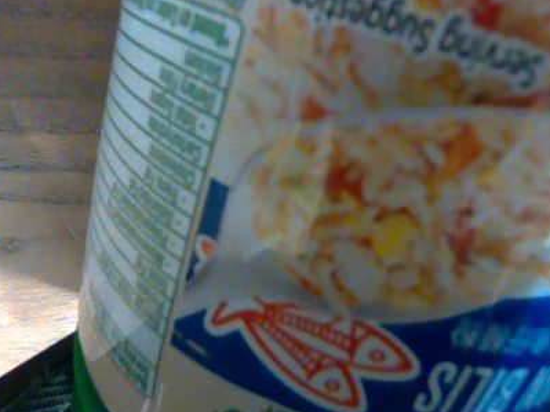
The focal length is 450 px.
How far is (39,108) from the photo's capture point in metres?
0.084

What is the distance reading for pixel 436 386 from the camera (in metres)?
0.054

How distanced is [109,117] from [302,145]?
34 mm

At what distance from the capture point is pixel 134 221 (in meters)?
0.063

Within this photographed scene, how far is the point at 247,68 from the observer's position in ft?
0.171

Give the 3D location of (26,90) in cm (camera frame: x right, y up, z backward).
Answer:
(-4.6, 2.2, -8.2)

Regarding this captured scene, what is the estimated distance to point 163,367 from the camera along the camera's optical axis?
0.201ft

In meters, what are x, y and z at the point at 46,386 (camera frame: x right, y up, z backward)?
(-0.037, -0.029, -0.073)

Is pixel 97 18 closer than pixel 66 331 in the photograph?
Yes

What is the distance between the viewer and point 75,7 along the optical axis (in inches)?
3.06

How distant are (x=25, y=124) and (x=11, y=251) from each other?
0.030 metres

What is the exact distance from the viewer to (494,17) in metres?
0.047

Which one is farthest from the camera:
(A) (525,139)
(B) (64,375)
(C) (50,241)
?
(C) (50,241)

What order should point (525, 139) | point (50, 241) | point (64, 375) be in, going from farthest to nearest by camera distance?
point (50, 241) > point (64, 375) > point (525, 139)

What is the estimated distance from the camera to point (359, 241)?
5.1cm

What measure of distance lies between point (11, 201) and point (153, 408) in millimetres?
56

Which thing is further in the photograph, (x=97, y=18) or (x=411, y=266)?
(x=97, y=18)

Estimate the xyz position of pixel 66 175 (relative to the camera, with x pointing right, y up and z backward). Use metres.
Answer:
(-0.043, 0.006, -0.091)

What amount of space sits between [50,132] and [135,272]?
0.136 ft

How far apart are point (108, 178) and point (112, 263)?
0.013 metres

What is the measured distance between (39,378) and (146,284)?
2.7 cm

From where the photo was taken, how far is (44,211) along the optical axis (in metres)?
0.094
